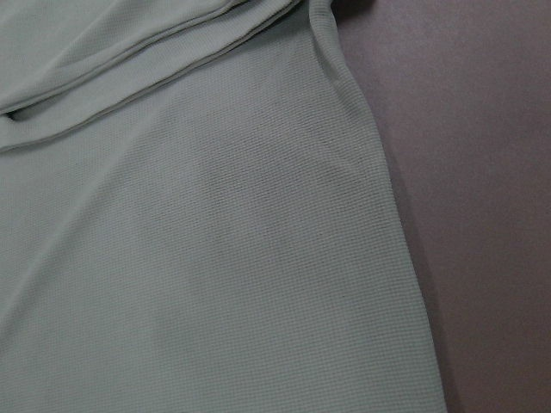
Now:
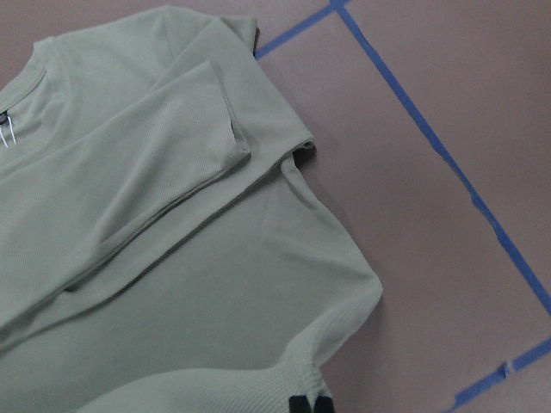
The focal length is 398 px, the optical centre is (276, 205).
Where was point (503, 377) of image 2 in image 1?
out of view
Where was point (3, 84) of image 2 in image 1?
out of view
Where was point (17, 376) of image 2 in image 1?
out of view
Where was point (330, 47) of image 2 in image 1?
out of view
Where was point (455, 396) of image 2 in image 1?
out of view
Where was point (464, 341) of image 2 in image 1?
out of view
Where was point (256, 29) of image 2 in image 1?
out of view
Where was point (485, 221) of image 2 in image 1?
out of view
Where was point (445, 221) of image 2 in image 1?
out of view
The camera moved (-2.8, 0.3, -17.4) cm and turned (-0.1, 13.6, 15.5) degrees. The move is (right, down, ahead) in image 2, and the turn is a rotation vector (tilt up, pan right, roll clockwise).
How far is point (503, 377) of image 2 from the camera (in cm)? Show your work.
Same point in image 1: out of view, so can't triangulate
Estimated depth ≈ 35.7 cm
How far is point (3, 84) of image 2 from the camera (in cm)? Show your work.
Same point in image 1: out of view, so can't triangulate
Estimated depth ≈ 47.7 cm
